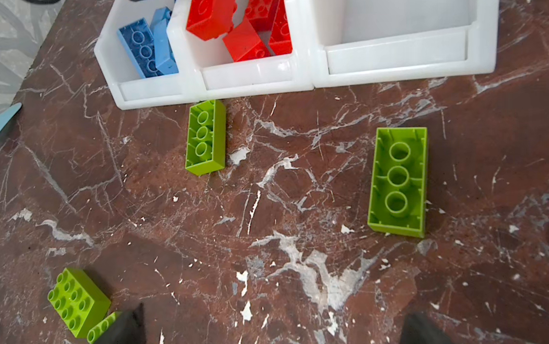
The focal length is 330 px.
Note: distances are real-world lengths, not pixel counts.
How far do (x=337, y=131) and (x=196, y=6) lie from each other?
150 mm

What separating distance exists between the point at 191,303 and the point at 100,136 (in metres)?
0.255

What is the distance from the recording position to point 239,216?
0.286m

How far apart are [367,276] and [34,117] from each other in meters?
0.569

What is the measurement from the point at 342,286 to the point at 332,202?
0.055 metres

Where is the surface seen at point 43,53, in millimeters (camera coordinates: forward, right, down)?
(603, -445, -213)

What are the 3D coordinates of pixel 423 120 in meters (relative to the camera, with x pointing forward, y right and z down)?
(0.240, 0.108, -0.036)

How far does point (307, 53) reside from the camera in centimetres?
24.4

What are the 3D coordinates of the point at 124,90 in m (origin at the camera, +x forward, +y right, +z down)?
(0.357, -0.168, -0.086)

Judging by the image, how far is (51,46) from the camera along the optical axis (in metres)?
0.596

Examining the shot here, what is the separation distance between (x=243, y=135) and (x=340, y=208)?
11.6cm

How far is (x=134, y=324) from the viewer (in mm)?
90

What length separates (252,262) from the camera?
26.8cm

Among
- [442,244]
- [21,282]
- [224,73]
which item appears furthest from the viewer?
[21,282]

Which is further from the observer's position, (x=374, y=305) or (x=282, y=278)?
(x=282, y=278)

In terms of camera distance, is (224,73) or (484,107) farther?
(224,73)

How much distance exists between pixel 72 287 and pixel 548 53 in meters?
0.430

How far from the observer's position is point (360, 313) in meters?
0.222

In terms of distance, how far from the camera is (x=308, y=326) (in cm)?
23.4

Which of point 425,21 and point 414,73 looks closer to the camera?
point 414,73

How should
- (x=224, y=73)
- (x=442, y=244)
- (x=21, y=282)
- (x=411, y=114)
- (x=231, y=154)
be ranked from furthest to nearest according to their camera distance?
(x=21, y=282), (x=231, y=154), (x=224, y=73), (x=411, y=114), (x=442, y=244)

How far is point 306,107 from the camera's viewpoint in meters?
0.290

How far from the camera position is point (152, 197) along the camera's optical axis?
1.121ft
